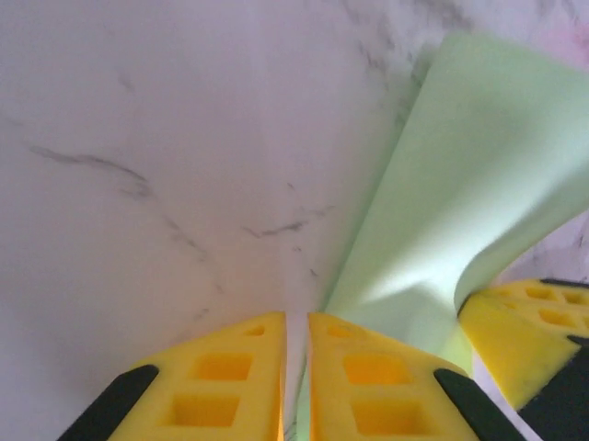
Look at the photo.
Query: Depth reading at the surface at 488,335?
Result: 5 inches
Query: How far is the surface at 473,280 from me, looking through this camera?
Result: 6 inches
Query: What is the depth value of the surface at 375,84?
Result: 4 inches
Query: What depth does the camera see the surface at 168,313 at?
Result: 3 inches
